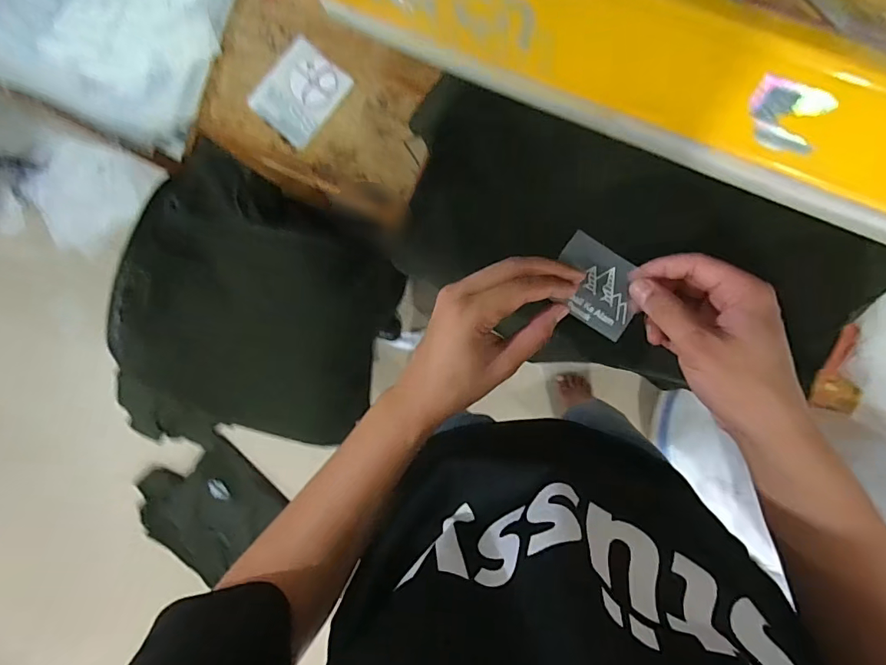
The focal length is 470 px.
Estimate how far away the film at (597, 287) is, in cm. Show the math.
Edge pixels: (558, 259), (637, 311)
True span ≈ 6.4 cm
Apparent span = √((637 − 558)² + (311 − 259)²) = 95 px
Distance from the camera = focal length × true span ÷ apparent span = 470 × 6.4 ÷ 95 = 31.7 cm
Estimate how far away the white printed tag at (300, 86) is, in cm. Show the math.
Edge pixels: (328, 59), (271, 127)
True span ≈ 10.4 cm
Apparent span = √((328 − 271)² + (127 − 59)²) = 89 px
Distance from the camera = focal length × true span ÷ apparent span = 470 × 10.4 ÷ 89 = 54.9 cm
